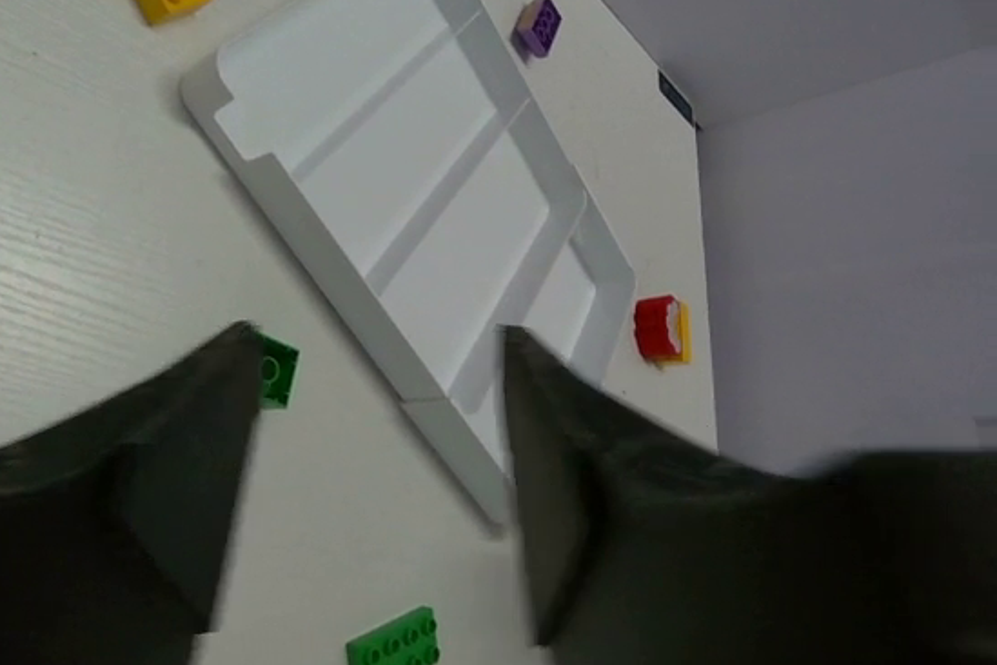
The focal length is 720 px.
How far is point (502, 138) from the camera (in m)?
0.596
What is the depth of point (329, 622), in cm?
38.4
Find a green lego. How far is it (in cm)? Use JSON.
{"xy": [280, 357], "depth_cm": 36.9}
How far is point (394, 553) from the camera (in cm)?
42.8
